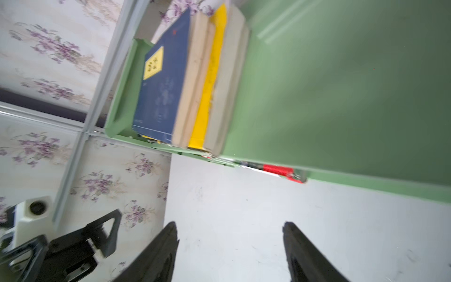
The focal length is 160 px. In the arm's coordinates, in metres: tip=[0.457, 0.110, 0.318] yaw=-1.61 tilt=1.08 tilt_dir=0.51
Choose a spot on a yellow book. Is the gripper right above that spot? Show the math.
Yellow book: pixel (218, 19)
Spot straight below the gripper: (342, 217)
Offset right in the image ≈ -0.011 m
Offset up in the image ≈ 0.189 m
Image right, in the arm's axes = (cos(yaw), sin(yaw)) = (cos(-1.61), sin(-1.61)) = (-0.039, -0.999)
Image up, in the arm's axes = (-sin(yaw), cos(yaw)) = (0.999, -0.039)
Move = offset right × image right + offset up × image up = -0.011 × (-0.039, -0.999) + 0.189 × (0.999, -0.039) = (0.189, 0.004) m
Target = tip + move = (0.457, 0.110) + (0.189, 0.004) = (0.646, 0.114) m
Length of the move = √(0.189² + 0.004²) = 0.189 m
Lined up (within 0.02 m)? 0.189 ≥ 0.02, so no
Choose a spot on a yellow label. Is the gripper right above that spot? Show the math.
Yellow label: pixel (152, 66)
Spot straight below the gripper: (342, 217)
Offset right in the image ≈ -0.141 m
Offset up in the image ≈ 0.204 m
Image right, in the arm's axes = (cos(yaw), sin(yaw)) = (cos(-1.61), sin(-1.61)) = (-0.039, -0.999)
Image up, in the arm's axes = (-sin(yaw), cos(yaw)) = (0.999, -0.039)
Move = offset right × image right + offset up × image up = -0.141 × (-0.039, -0.999) + 0.204 × (0.999, -0.039) = (0.209, 0.133) m
Target = tip + move = (0.457, 0.110) + (0.209, 0.133) = (0.666, 0.243) m
Length of the move = √(0.209² + 0.133²) = 0.248 m
Lined up (within 0.02 m)? 0.248 ≥ 0.02, so no
